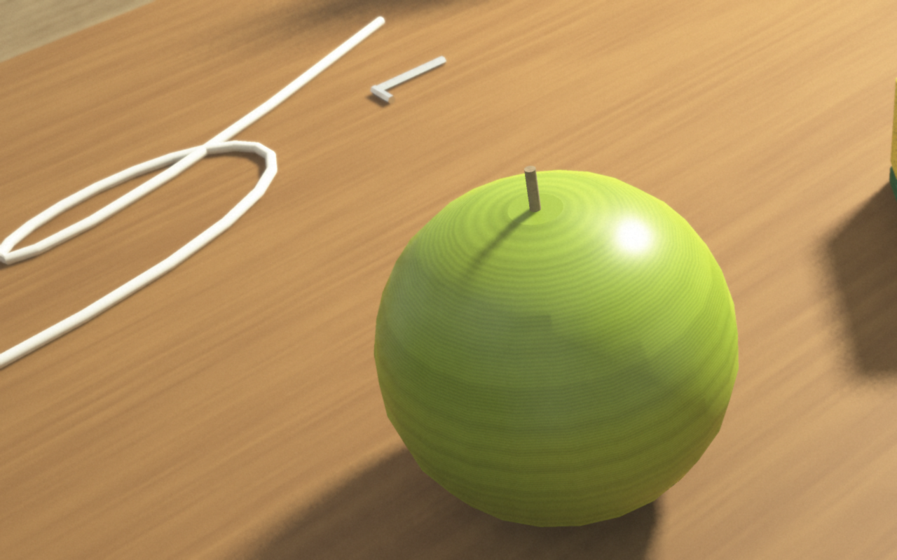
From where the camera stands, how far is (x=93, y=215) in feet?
1.440

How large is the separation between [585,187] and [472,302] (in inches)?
1.58

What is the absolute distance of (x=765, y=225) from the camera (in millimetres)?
378

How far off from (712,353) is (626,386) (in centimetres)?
2.4

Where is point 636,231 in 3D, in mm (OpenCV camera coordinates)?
(40, -10, 260)

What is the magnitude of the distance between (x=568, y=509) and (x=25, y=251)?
24.7cm

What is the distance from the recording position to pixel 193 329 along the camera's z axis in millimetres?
381

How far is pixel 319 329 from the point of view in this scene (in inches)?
14.59

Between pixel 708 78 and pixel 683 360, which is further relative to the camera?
pixel 708 78

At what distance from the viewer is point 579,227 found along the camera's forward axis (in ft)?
0.847

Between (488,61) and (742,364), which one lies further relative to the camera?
(488,61)

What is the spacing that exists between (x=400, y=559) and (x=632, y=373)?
0.082m

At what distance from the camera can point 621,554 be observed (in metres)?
0.284

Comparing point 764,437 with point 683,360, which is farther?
point 764,437

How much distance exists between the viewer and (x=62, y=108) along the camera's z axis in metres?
0.523

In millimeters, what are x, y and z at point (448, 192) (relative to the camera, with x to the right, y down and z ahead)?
(0, -30, 421)

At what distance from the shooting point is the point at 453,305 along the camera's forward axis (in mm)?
254
